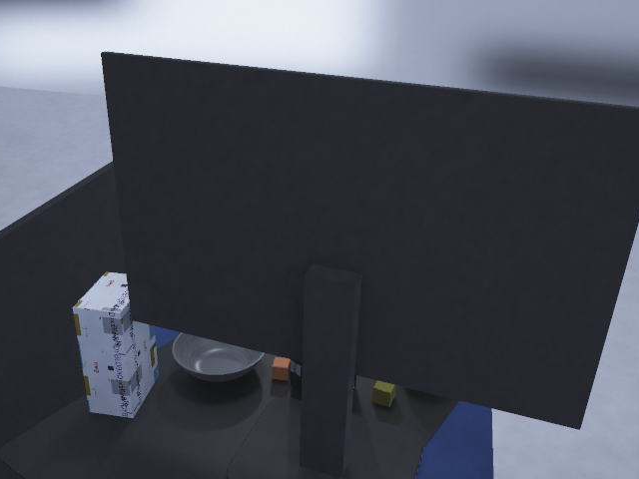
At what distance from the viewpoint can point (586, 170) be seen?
55.0 centimetres

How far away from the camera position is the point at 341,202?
0.641m

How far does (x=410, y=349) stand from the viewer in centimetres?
68.6

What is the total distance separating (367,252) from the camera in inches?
25.78

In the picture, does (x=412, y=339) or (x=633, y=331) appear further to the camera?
(x=633, y=331)

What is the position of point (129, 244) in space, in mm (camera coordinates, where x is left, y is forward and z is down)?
(228, 758, 7)

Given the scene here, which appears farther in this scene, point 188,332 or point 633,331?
point 633,331

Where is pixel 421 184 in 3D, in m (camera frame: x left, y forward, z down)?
(-0.098, 0.605, -0.053)

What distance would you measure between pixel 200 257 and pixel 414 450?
368 millimetres

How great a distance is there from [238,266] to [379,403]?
1.065 feet

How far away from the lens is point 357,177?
0.624m

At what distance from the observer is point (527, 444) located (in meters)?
2.013

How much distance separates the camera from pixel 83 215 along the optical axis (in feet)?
4.277

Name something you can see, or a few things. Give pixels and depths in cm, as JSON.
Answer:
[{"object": "cube", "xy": [281, 368], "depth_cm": 93.1}, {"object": "box", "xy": [114, 348], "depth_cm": 80.8}, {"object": "block", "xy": [383, 393], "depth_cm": 88.9}]

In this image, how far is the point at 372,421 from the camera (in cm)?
85.4

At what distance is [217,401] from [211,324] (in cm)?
17.8

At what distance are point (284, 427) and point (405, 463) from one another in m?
0.165

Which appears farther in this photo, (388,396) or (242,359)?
(242,359)
